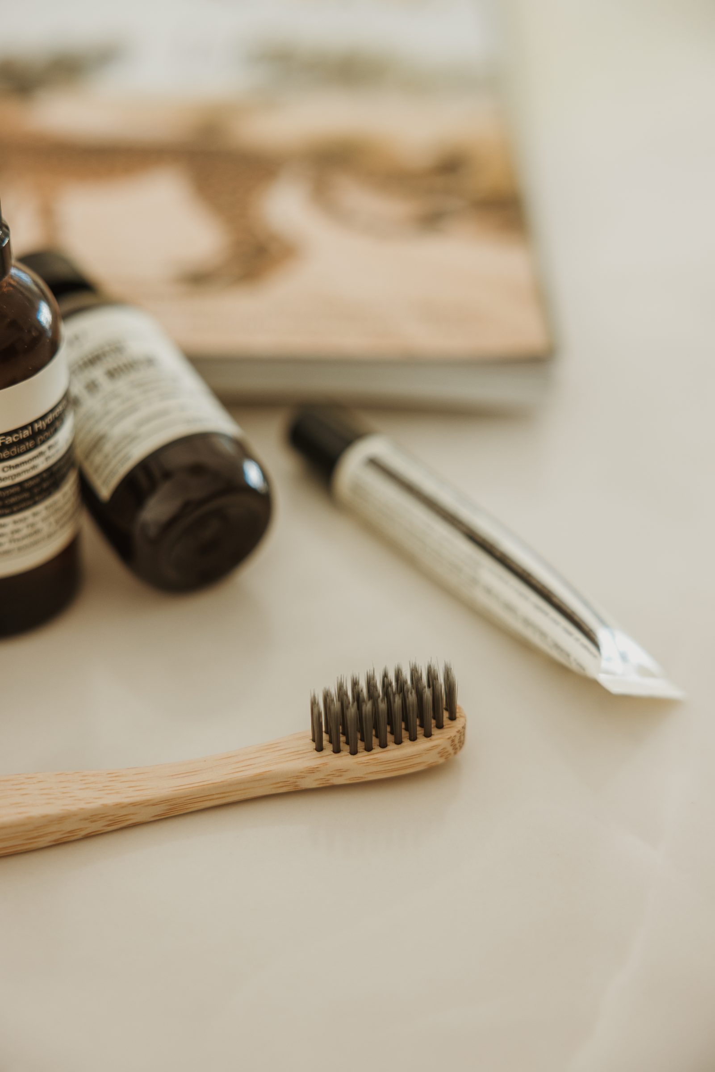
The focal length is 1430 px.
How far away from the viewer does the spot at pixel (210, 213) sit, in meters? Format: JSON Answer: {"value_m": 0.410}
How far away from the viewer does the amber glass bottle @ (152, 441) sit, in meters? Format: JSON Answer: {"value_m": 0.310}
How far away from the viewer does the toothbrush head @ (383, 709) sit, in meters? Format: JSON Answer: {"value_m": 0.289}
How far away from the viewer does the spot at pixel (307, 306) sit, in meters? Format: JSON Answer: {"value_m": 0.386}
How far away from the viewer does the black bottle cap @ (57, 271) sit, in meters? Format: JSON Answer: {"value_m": 0.333}
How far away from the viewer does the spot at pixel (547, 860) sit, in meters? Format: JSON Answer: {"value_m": 0.286}
